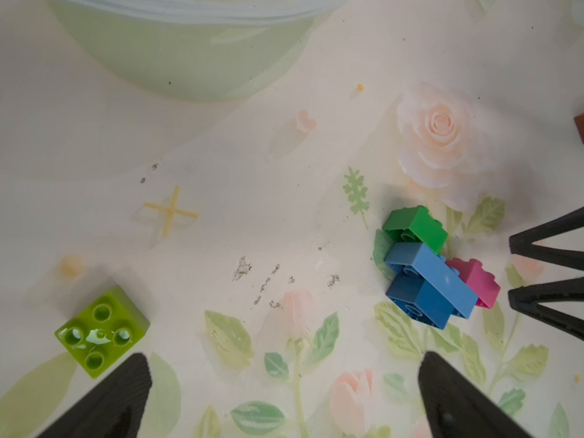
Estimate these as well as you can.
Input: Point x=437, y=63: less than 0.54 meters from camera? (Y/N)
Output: Y
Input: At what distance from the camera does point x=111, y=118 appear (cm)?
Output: About 17.8 centimeters.
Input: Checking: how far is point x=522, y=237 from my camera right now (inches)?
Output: That's 9.8 inches.
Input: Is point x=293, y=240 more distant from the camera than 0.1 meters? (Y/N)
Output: Y
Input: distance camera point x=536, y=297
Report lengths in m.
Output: Close to 0.203 meters.
